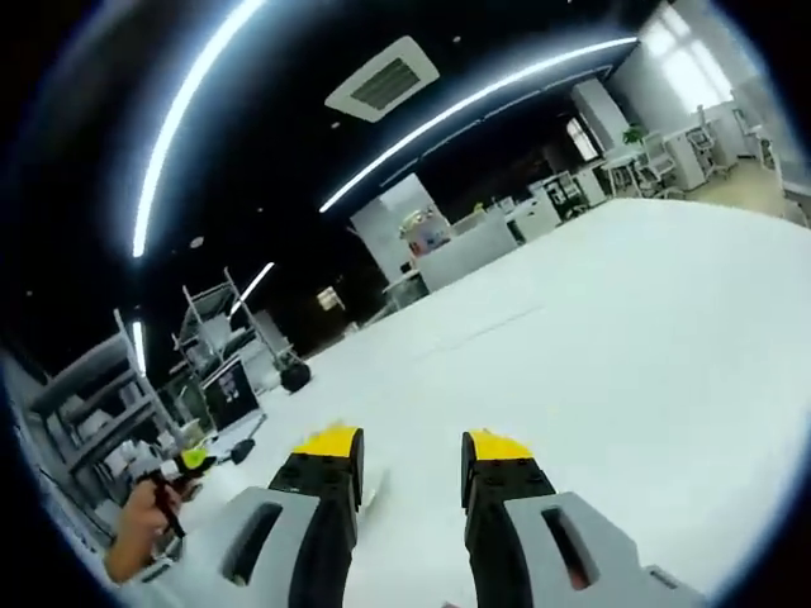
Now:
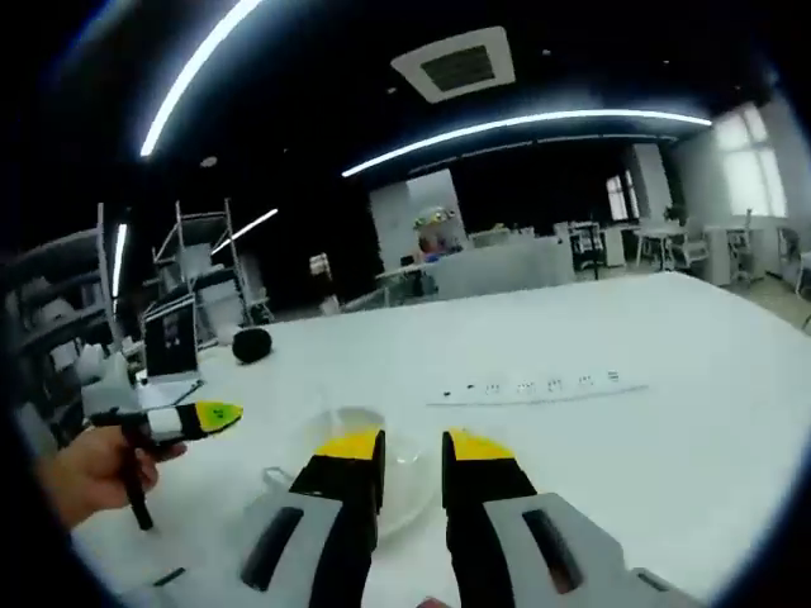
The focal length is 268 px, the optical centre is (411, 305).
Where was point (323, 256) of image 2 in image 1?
[330, 290]
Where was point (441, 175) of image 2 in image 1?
[409, 180]
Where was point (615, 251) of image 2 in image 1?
[593, 190]
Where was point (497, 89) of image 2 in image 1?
[427, 88]
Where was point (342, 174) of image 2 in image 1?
[319, 211]
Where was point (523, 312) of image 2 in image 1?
[484, 284]
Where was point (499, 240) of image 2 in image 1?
[482, 219]
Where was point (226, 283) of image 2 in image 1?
[250, 343]
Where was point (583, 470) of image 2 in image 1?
[493, 367]
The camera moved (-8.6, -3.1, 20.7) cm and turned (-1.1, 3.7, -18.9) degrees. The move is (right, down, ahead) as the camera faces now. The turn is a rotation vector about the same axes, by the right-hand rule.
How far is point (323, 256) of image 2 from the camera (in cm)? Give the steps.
Same point in image 1: (330, 290)
Lens distortion: small
Without the rotation = (330, 290) rotated by (1.1, -3.7, 18.9) degrees = (321, 256)
Parallax in x = 321 - 323 = -2 px, too small to triangulate
Estimated depth ≈ 527.3 cm
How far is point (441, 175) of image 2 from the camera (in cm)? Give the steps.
Same point in image 1: (409, 180)
Lens distortion: too large to triangulate
Estimated depth ≈ 374.9 cm
